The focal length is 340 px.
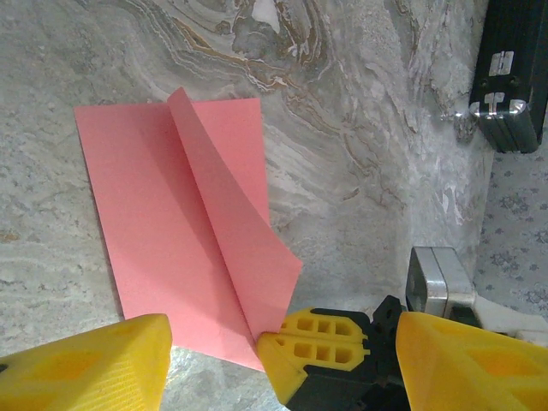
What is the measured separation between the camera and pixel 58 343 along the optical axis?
7.3 cm

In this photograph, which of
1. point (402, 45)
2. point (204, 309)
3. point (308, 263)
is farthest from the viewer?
point (402, 45)

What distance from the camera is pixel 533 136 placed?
0.510 metres

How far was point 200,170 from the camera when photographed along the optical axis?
15.1 centimetres

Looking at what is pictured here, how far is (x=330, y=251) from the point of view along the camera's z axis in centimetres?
26.6

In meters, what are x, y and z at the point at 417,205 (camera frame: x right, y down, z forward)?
(0.158, 0.000, 0.381)

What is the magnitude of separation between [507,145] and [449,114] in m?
0.215

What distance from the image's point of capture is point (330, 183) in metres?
0.253

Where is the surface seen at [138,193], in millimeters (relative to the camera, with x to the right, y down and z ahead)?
(-62, -6, 148)

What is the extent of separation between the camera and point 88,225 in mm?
135

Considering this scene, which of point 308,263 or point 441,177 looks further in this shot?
point 441,177

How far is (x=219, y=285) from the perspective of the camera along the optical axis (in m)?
0.184

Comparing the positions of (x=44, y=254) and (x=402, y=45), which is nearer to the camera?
(x=44, y=254)

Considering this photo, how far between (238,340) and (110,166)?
0.411ft

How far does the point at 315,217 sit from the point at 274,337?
0.289 ft

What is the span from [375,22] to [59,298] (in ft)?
0.924

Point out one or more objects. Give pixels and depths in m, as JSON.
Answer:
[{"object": "black case", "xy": [514, 68], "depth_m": 0.433}]

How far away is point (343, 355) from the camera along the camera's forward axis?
0.196 m
